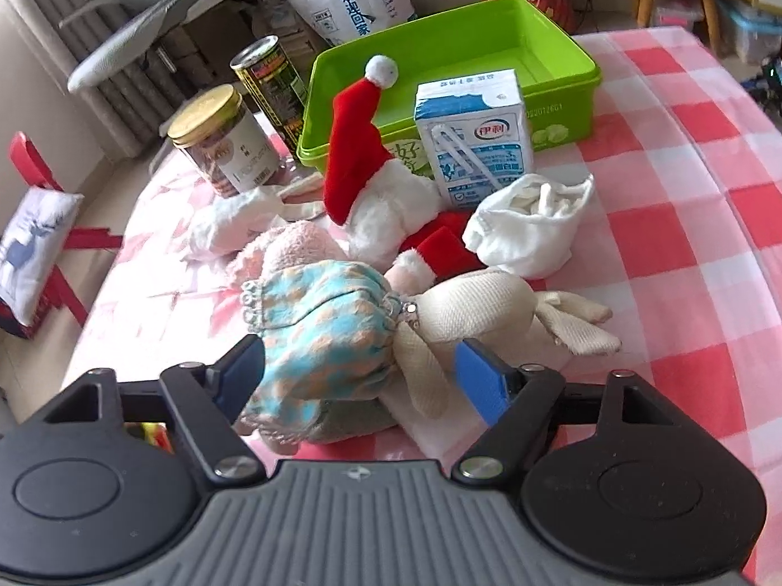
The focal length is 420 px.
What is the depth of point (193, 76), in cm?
155.5
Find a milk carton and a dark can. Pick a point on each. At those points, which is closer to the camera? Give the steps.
Milk carton: at (471, 120), depth ~ 21.5 cm
Dark can: at (263, 67), depth ~ 34.8 cm
Depths: 21.5 < 34.8
Answer: milk carton
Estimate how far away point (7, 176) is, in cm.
116.5
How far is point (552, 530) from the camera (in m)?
0.04
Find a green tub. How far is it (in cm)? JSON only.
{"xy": [499, 34], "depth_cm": 40.5}
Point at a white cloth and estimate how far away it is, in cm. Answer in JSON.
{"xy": [521, 231], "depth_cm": 18.9}
